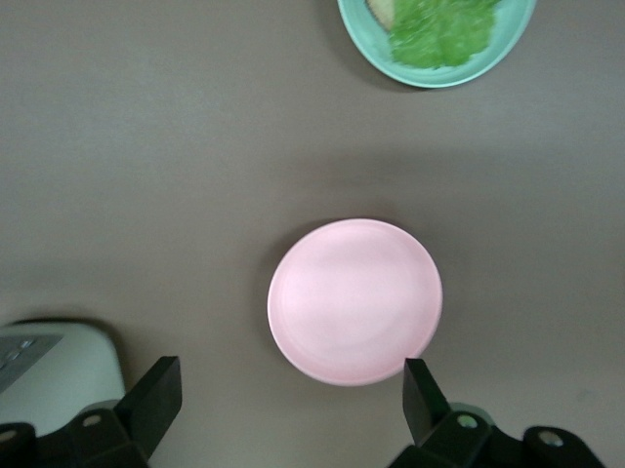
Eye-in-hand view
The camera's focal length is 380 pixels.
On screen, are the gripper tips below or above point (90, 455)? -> Above.
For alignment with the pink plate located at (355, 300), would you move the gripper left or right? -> Right.
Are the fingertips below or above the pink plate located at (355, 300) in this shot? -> Below.
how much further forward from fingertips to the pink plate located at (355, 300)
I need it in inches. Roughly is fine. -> 11 inches.
